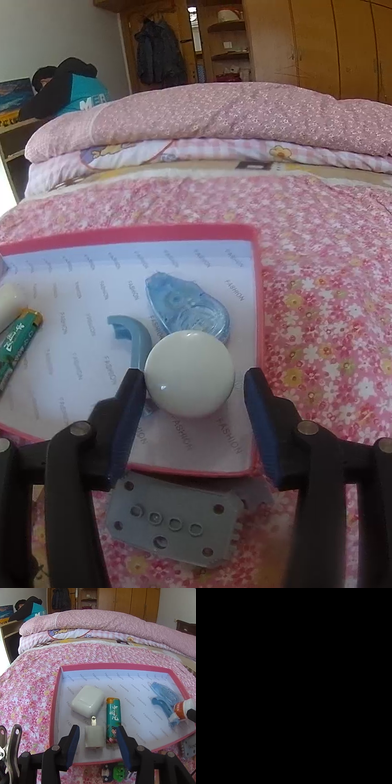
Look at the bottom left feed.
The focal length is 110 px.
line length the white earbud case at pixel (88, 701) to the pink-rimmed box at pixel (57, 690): 6 cm.
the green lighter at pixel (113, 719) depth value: 16 cm.
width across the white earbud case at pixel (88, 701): 4 cm.
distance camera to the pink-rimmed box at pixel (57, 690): 17 cm.
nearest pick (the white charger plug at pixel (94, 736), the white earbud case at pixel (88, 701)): The white charger plug.
